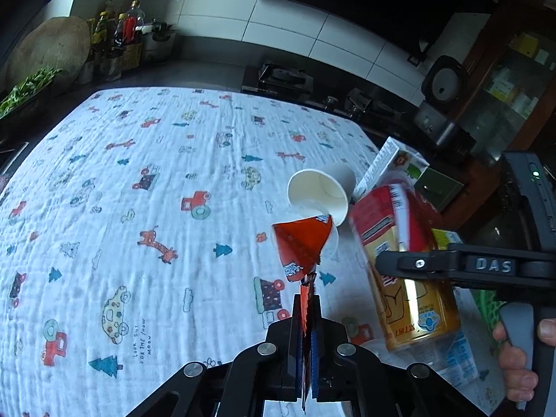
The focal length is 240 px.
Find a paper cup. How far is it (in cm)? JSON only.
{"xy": [323, 191], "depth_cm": 25.9}
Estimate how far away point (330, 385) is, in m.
0.066
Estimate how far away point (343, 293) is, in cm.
23.9
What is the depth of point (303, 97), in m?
0.709
